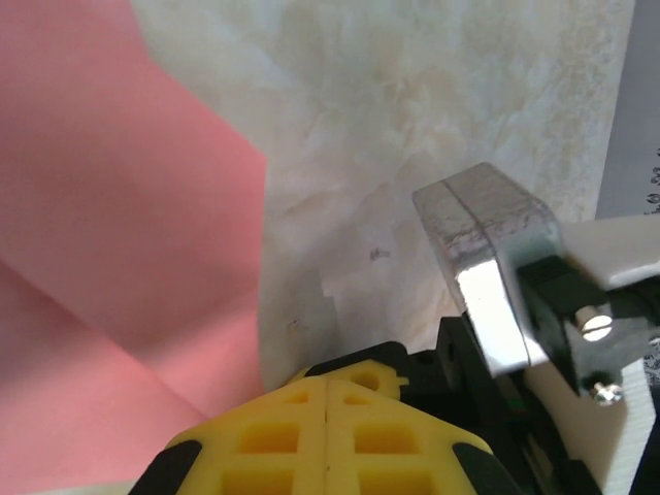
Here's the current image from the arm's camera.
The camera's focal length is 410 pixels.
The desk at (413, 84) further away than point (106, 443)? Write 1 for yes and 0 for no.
1
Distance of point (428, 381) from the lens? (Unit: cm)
12.2 centimeters.
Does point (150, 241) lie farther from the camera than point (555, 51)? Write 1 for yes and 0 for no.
0
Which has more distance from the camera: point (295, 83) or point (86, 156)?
Point (295, 83).
